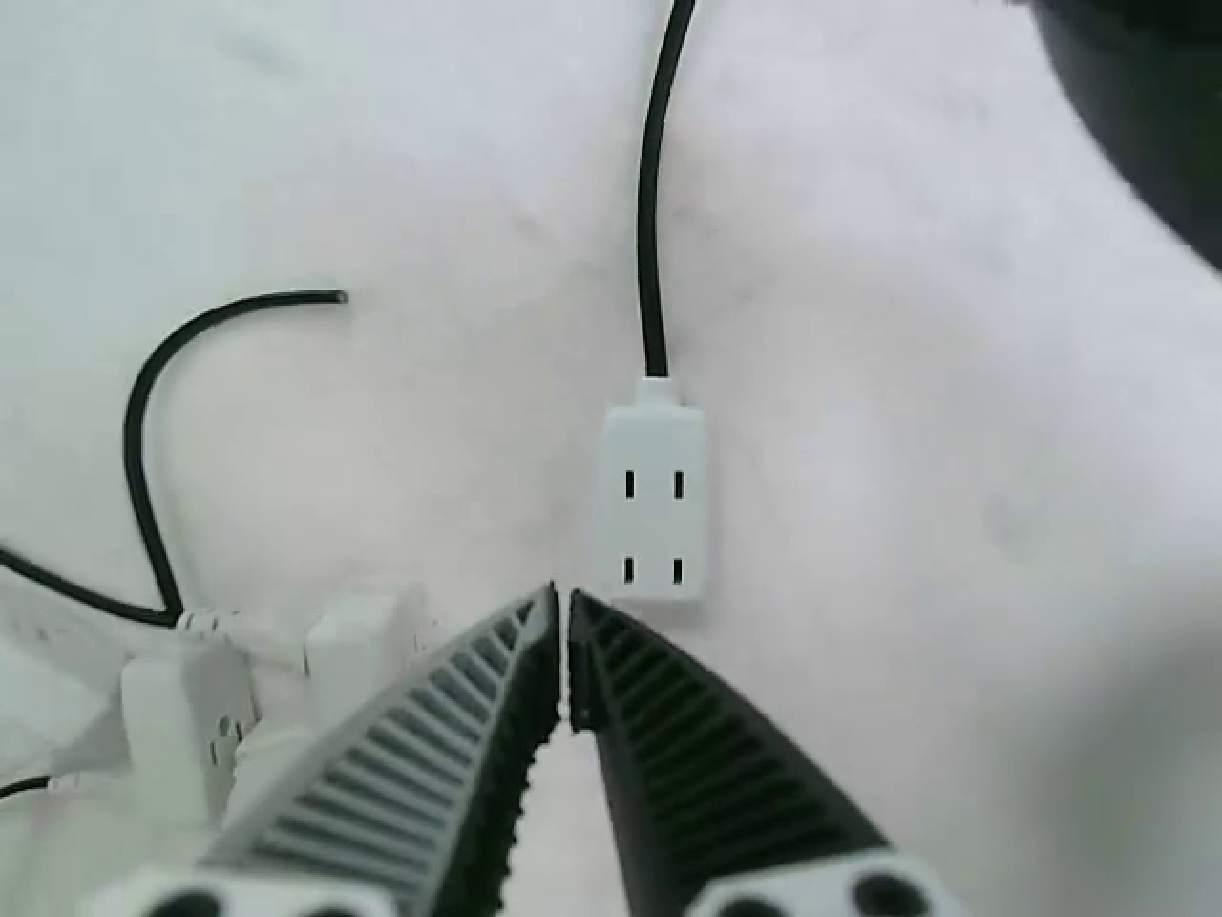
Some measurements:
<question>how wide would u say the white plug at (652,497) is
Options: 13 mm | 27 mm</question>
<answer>27 mm</answer>
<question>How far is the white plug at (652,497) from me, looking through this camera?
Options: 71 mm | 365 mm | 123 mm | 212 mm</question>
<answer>212 mm</answer>
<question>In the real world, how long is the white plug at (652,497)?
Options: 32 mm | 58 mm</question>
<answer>58 mm</answer>
